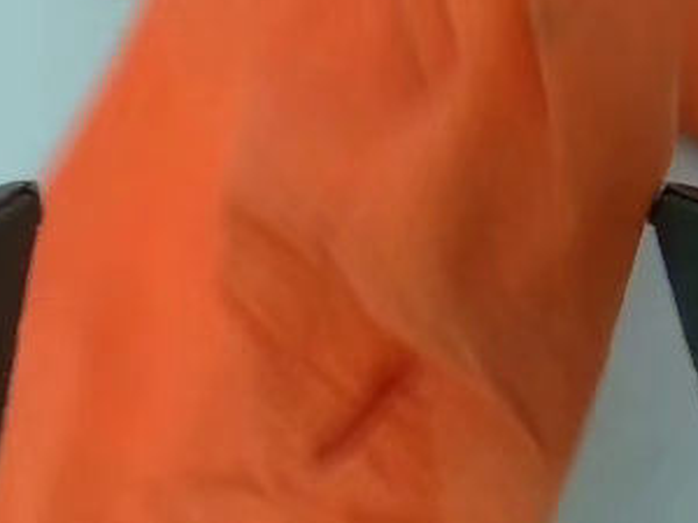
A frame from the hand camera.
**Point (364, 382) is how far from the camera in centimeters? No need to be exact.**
15 cm.

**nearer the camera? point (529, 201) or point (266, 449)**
Point (529, 201).

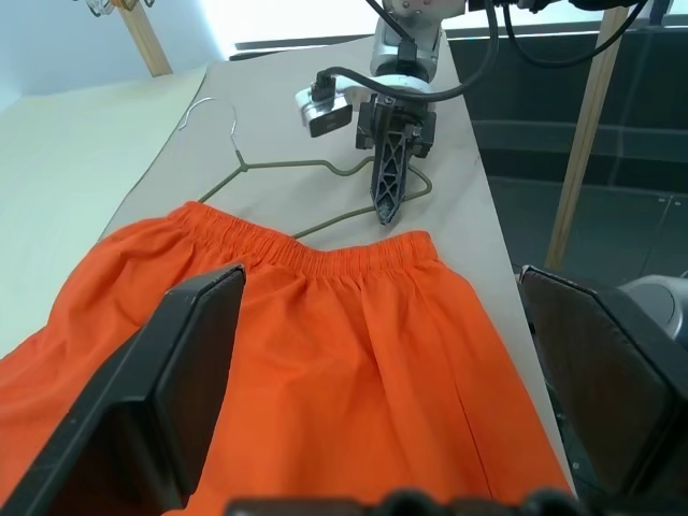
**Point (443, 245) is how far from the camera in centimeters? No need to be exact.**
36 cm.

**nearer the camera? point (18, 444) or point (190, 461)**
Point (190, 461).

